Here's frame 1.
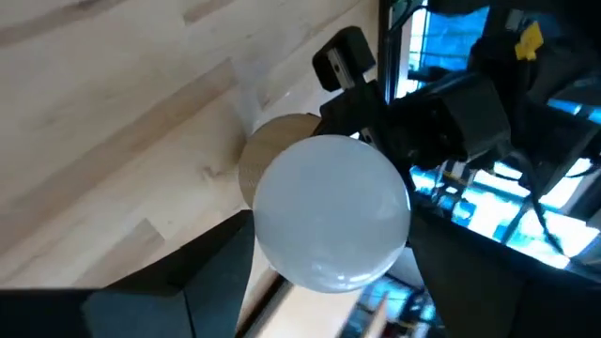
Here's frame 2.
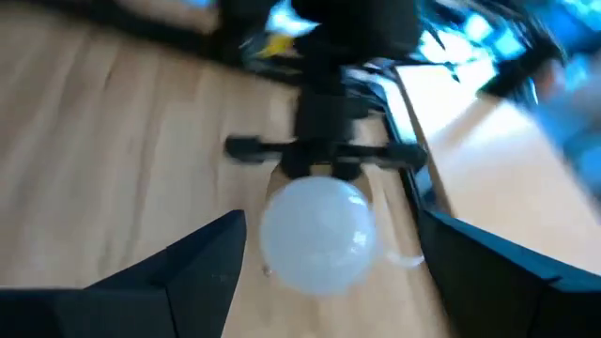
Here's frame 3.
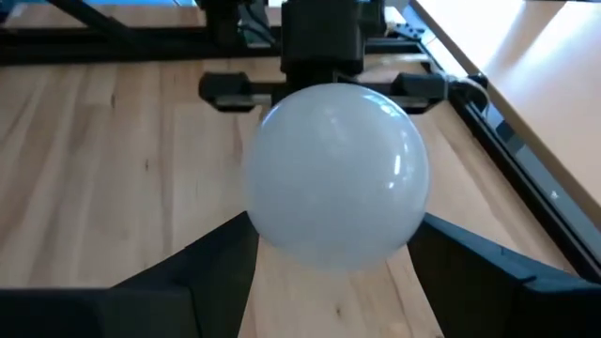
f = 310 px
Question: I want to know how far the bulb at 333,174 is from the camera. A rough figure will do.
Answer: 8cm

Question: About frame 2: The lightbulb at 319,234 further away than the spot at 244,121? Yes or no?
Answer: no

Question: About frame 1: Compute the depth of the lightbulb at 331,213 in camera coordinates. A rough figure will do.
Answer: 10cm

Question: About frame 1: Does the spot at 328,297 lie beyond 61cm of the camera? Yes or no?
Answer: yes

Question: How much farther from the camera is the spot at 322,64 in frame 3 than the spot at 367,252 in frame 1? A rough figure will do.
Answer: 8cm

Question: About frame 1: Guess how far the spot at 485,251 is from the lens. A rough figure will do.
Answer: 7cm

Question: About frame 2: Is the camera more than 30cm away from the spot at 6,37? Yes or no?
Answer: yes

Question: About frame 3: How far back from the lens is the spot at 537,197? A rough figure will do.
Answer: 40cm

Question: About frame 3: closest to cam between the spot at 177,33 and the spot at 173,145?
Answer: the spot at 173,145

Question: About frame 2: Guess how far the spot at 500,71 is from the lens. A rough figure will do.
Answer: 124cm

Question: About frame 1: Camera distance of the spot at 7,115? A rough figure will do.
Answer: 19cm

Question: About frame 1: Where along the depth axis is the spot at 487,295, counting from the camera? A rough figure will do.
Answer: 7cm

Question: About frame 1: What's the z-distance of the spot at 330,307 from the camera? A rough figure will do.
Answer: 100cm

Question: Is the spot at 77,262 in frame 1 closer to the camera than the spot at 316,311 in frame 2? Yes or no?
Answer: yes

